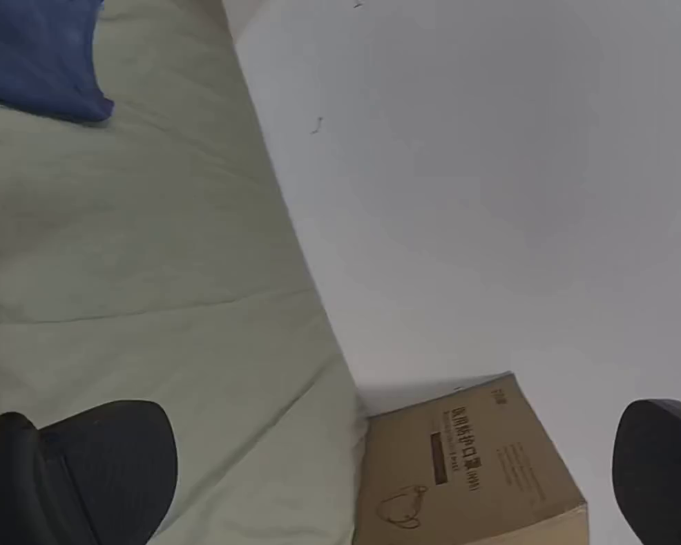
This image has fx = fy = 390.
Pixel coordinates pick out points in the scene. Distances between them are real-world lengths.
* **range the spot at pixel [447, 62] to the spot at pixel [151, 3]:** 78.9 centimetres.
* **the spot at pixel [465, 203] observed depth:** 106.0 centimetres.
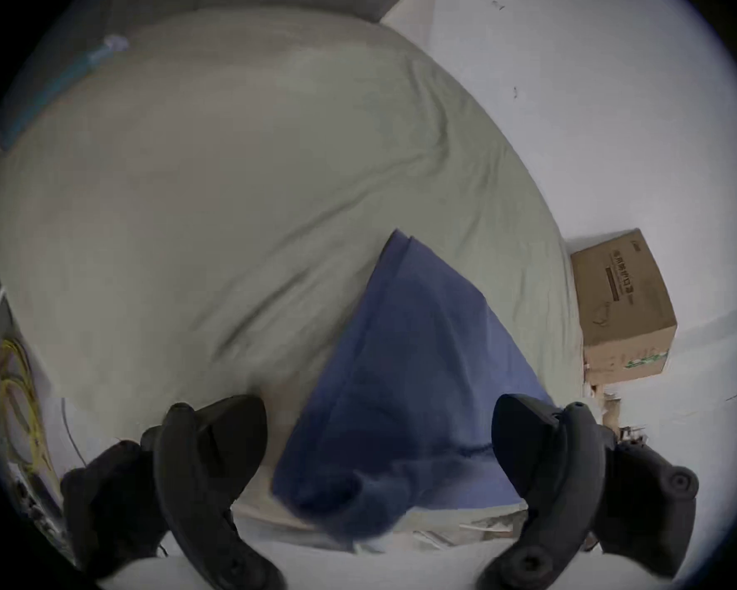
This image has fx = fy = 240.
* **range the spot at pixel [196, 169] to the spot at pixel [473, 240]:** 26.3 centimetres.
* **the spot at pixel [234, 412] observed depth:** 6.8 centimetres.
